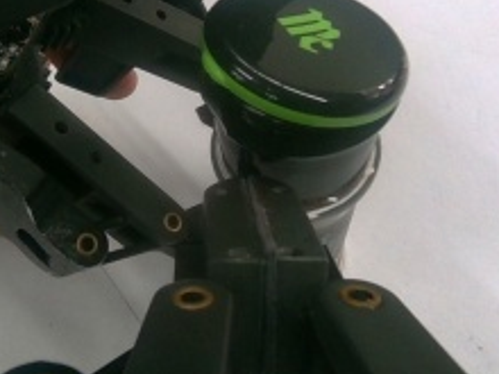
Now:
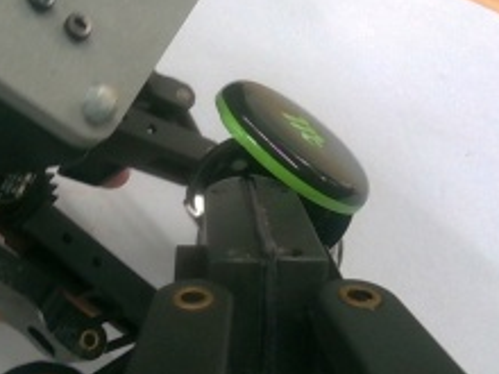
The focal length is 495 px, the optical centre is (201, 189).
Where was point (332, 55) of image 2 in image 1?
out of view
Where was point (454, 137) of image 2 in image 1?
[494, 56]
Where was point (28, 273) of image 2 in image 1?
[17, 164]
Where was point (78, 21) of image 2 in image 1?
out of view
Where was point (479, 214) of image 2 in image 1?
out of view
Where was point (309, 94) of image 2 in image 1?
hidden
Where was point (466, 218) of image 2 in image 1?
out of view
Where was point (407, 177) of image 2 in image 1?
[440, 100]
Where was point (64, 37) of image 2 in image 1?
out of view
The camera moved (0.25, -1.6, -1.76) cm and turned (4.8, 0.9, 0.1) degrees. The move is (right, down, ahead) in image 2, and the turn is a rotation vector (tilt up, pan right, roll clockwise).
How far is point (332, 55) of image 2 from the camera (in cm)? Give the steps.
Same point in image 1: out of view, so can't triangulate
Depth ≈ 29.3 cm
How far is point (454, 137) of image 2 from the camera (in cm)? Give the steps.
Same point in image 1: (494, 56)
Lens distortion: small
Without the rotation = (494, 56) rotated by (-4.8, -0.9, -0.1) degrees = (478, 100)
Disparity in y = 100 - 137 = -37 px
Pixels from centre = 100 - 189 = -89 px
Depth = (focal length * move down - pixels from centre * move ahead) / disparity = (495 * (-1.6) - (-89) * (-1.76)) / (-37) = (-792 - 156.64) / (-37) = -948.64 / (-37) = 25.6 cm
